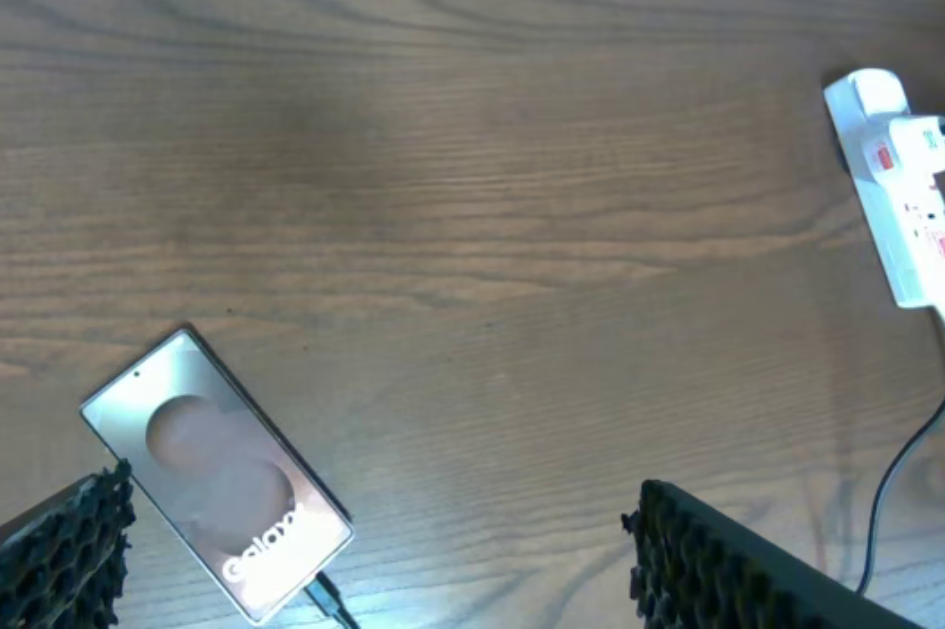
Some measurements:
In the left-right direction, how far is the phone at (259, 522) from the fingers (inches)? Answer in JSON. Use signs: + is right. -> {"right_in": -3.1}
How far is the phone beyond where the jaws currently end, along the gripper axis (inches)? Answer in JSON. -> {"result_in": 7.1}
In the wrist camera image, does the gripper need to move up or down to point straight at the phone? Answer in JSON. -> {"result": "down"}
